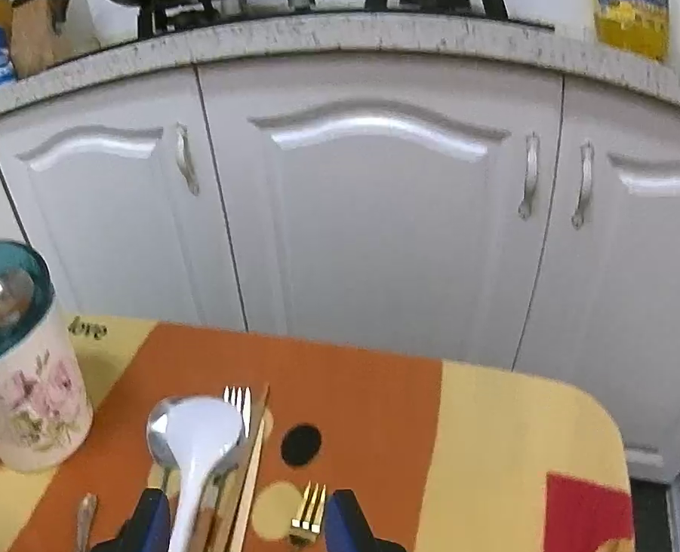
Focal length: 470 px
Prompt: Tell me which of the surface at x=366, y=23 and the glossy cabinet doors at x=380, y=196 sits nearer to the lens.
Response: The surface at x=366, y=23

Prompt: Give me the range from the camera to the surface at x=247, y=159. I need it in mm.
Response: 611 mm

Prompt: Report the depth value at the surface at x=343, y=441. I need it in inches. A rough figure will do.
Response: 12 in

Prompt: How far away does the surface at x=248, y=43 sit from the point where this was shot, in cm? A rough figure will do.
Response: 50 cm

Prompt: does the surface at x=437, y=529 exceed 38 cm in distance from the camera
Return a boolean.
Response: False

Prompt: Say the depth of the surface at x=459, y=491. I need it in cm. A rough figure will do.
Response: 27 cm

